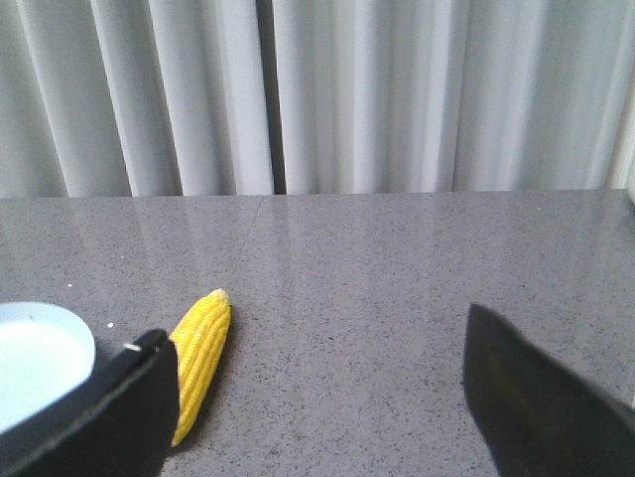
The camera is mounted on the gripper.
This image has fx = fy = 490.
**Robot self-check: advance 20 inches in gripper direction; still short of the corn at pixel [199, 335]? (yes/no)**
no

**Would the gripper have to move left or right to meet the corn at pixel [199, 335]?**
Going by the photo, left.

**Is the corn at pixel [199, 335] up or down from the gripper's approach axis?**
It's down in the gripper's frame.

